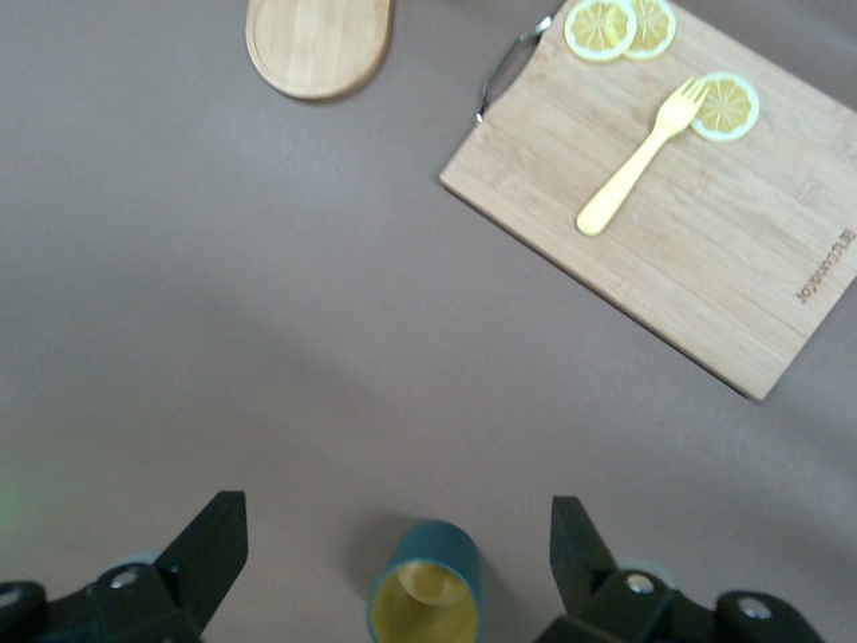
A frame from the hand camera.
Q1. What left-right and up-down translation of the end effector aligns it with the yellow fork seen at (679, 107), leaving depth alone? (in centimeters)
A1. right by 21.4 cm, up by 22.0 cm

Q2. Project the fingertip-to-rectangular wooden cutting board seen at (727, 253) vector onto the approach axis: how long is it? (in centimeters)
A2. about 27.4 cm

Q3. how far left or right do the fingers have to go to be in line with the rectangular wooden cutting board seen at (727, 253)
(in centimeters)
A3. right by 25.5 cm

Q4. what move, relative to the hand itself, reaches the cup seen at (426, 595)
(in centimeters)
A4. right by 0.4 cm, down by 20.0 cm, forward by 27.5 cm

Q5. Along the gripper's pointing direction, would the yellow fork seen at (679, 107) lie beyond a 20 cm advance? (Y/N)
A5. Y

